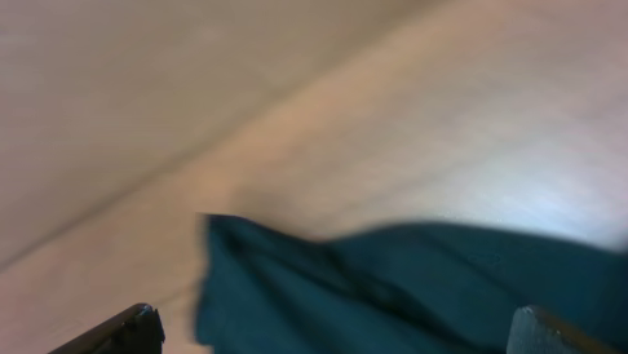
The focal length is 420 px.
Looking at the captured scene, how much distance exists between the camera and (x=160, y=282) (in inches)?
20.31

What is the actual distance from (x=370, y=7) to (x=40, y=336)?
2.056 feet

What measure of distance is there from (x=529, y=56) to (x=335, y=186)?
0.701 feet

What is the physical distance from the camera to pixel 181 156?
55.0cm

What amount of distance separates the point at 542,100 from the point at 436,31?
12.7 centimetres

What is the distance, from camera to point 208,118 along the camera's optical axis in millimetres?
494

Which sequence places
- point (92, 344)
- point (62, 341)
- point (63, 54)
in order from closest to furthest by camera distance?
point (92, 344) → point (63, 54) → point (62, 341)

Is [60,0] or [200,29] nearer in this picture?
[60,0]

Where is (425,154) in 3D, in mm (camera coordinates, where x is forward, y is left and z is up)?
(383, -104, 21)

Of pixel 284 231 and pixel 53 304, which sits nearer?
pixel 284 231

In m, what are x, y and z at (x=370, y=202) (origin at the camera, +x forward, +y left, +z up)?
(0.399, -0.054, -0.024)

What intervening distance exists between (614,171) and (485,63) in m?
0.14

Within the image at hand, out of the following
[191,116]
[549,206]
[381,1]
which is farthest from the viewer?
[191,116]

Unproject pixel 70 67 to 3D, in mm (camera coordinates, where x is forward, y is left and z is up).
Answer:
(378, 214, 97)

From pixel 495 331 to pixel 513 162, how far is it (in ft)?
0.45

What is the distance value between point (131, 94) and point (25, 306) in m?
0.44

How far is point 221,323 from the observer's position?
0.39 meters

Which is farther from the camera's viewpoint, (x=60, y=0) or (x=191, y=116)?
(x=191, y=116)

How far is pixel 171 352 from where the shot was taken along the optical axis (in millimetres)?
478

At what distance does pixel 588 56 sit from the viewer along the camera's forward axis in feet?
1.08

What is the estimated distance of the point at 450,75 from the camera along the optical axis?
38.9 cm

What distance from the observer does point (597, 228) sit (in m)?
0.30

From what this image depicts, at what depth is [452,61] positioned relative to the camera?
0.39 meters
